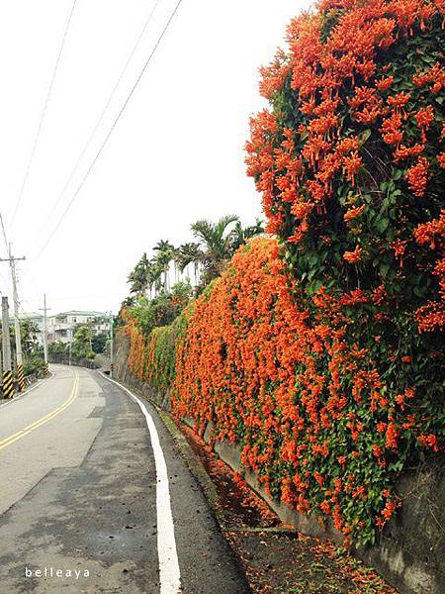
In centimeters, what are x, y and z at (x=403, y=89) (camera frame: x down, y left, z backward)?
(-131, -115, -322)

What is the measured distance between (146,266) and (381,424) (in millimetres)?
60373

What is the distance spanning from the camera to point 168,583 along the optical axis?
14.0 ft

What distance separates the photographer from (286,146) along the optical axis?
11.9 feet

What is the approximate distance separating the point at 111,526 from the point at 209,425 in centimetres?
553

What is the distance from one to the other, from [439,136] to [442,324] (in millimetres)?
1146

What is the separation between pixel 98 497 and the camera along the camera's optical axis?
275 inches

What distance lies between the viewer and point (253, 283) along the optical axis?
769 cm

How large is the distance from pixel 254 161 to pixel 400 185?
4.00ft

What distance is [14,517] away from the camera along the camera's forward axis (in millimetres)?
6203

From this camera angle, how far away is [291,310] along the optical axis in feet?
13.5

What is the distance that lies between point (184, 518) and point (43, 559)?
66.8 inches

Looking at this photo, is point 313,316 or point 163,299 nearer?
point 313,316

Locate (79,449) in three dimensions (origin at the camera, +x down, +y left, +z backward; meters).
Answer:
(3.19, 2.98, -10.62)

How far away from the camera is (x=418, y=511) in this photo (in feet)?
12.1

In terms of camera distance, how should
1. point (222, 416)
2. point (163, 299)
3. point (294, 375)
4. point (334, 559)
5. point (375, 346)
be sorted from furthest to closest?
point (163, 299), point (222, 416), point (294, 375), point (334, 559), point (375, 346)

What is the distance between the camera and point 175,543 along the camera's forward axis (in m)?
5.21

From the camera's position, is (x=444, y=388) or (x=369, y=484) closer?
(x=444, y=388)

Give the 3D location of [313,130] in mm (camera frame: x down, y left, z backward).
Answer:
(-1114, -612, -3406)

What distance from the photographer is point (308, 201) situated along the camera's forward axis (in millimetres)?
3438

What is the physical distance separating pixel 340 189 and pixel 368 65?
0.82 m

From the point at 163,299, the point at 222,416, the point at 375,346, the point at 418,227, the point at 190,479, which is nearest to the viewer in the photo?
the point at 418,227

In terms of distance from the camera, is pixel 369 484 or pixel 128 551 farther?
pixel 128 551
